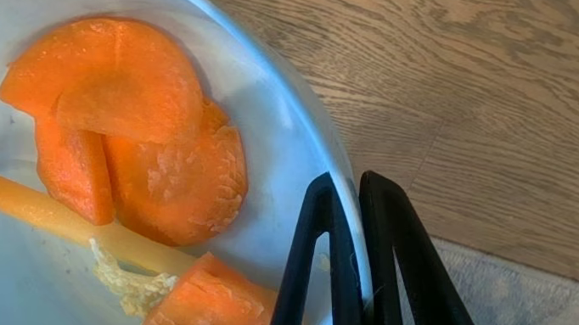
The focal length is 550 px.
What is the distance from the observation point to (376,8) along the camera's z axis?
0.549m

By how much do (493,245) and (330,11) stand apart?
13.53 inches

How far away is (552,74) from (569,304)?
0.319 meters

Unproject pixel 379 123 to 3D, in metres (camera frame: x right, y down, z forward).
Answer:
(0.100, -0.041, 0.598)

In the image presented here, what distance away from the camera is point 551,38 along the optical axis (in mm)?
551

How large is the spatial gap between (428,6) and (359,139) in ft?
0.504

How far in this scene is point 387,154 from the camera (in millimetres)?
613

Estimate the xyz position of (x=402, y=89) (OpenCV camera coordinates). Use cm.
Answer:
(12.1, -7.6, 58.2)

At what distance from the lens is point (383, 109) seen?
1.940ft

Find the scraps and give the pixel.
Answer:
[140, 144]

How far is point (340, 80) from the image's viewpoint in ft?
1.903

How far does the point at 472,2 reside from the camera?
1.775 feet

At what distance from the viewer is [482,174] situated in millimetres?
618

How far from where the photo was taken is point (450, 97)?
58.3 cm
